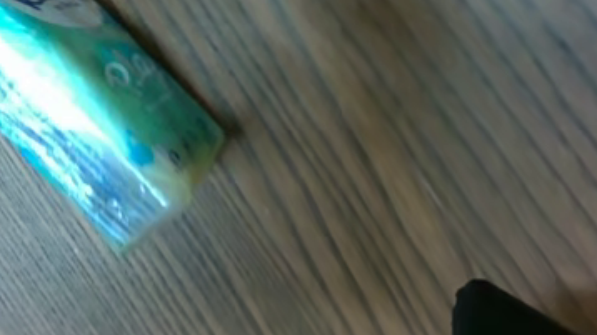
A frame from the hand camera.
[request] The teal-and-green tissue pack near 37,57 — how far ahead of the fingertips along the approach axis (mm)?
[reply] 55 millimetres
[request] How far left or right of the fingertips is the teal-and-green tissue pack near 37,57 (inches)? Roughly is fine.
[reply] left 2 inches
